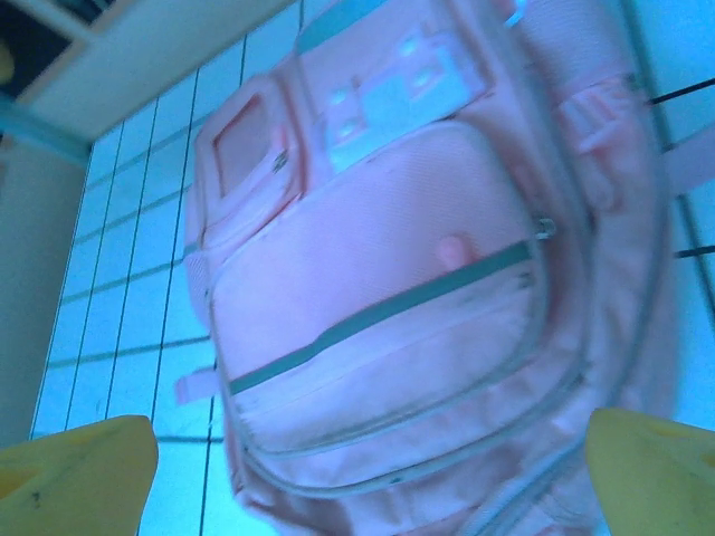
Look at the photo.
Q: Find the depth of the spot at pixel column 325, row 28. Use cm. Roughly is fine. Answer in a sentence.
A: The spot at pixel column 325, row 28 sits 36 cm from the camera.
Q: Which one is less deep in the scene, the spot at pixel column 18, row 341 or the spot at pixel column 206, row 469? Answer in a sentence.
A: In this photo, of the spot at pixel column 18, row 341 and the spot at pixel column 206, row 469, the one closer to the camera is the spot at pixel column 206, row 469.
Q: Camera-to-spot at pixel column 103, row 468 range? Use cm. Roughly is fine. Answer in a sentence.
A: The picture puts the spot at pixel column 103, row 468 at a depth of 8 cm.
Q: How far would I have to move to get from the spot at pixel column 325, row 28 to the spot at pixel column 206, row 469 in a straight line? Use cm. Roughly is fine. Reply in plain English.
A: Straight-line distance, the spot at pixel column 325, row 28 to the spot at pixel column 206, row 469: 40 cm.
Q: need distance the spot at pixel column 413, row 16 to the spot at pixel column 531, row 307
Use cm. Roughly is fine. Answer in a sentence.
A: From the spot at pixel column 413, row 16 to the spot at pixel column 531, row 307 it is 22 cm.
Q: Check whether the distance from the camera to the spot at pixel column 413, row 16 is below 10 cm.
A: No
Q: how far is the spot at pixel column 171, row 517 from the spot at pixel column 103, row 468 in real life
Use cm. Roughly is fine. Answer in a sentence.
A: Measured in 3D, the distance from the spot at pixel column 103, row 468 to the spot at pixel column 171, row 517 is 42 cm.
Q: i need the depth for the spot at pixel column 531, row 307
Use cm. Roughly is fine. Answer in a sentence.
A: From the lens, the spot at pixel column 531, row 307 is about 20 cm away.
